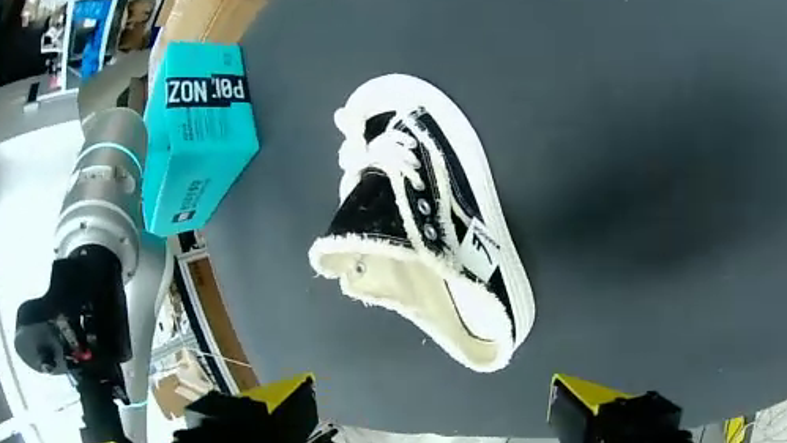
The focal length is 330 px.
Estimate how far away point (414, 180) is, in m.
0.214
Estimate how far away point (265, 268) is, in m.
0.503
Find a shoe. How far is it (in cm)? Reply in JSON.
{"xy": [423, 221], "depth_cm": 20.3}
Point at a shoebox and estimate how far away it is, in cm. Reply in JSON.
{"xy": [204, 134], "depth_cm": 36.2}
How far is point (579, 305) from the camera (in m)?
0.247
